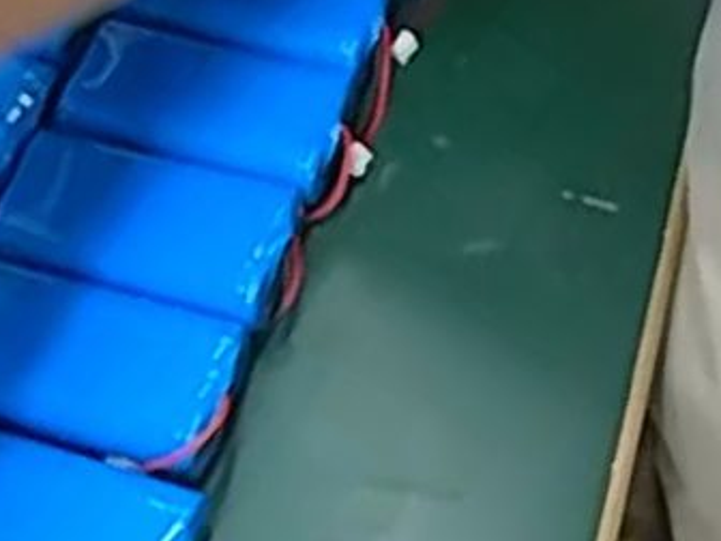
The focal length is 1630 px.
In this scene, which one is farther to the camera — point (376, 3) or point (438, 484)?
point (376, 3)

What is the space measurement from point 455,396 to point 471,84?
9.0 centimetres

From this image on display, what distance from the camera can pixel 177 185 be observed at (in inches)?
15.09

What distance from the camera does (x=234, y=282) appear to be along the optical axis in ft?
1.228

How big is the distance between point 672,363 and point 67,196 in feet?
0.486

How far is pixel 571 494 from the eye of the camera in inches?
14.24

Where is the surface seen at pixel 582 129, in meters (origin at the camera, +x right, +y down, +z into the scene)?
(0.057, -0.036, 0.416)

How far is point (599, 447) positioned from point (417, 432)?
4.1 cm

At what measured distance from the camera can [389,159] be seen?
15.92 inches

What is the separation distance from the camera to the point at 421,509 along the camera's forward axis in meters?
0.358

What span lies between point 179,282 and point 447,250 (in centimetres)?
6.4

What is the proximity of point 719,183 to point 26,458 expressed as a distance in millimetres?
158

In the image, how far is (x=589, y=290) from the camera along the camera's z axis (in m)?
0.385

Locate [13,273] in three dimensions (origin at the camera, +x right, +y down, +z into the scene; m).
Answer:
(-0.078, 0.001, 0.368)

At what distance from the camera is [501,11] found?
430 millimetres

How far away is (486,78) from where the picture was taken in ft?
1.376

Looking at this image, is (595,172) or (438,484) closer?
(438,484)

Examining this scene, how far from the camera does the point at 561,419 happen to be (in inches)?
14.52

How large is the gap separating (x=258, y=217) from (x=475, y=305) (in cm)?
5.5

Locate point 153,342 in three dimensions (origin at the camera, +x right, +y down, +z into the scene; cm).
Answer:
(-4.6, 1.6, 36.8)
